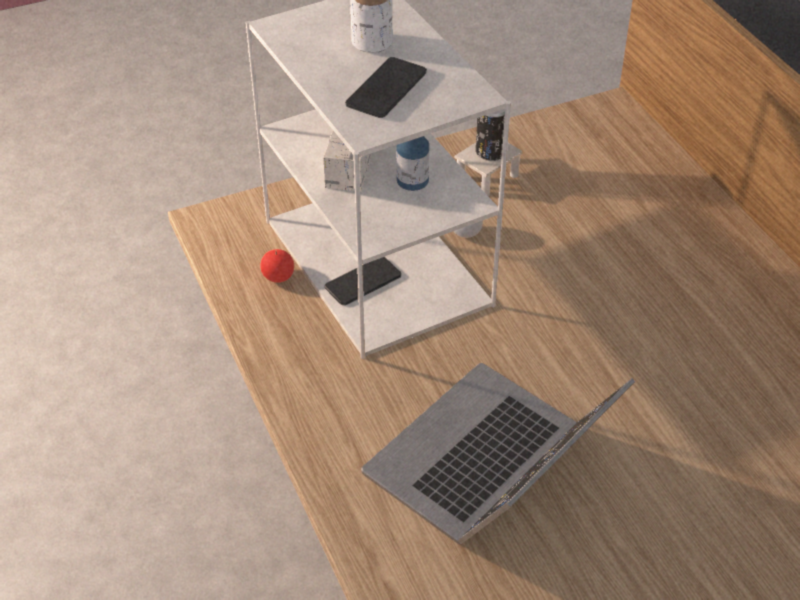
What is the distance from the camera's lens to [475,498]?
2.032 metres

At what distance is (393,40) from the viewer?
2.160 meters

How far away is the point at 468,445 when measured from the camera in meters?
2.112

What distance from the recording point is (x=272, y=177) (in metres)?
4.040

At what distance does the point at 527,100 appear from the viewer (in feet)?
14.241

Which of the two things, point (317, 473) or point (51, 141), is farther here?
point (51, 141)

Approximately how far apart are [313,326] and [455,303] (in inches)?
10.85

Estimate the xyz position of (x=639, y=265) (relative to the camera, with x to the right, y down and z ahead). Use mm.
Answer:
(477, -69, 2447)

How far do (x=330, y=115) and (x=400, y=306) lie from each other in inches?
18.95

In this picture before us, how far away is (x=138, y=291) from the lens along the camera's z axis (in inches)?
144.23

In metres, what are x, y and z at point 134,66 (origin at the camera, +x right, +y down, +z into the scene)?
(-0.971, -0.854, 4.492)

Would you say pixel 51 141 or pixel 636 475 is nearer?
pixel 636 475

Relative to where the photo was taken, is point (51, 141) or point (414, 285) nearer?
point (414, 285)

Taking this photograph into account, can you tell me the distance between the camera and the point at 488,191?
8.493 ft

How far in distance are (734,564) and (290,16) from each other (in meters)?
1.213

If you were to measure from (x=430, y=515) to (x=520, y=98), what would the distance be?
2.598m

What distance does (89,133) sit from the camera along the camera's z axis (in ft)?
13.808
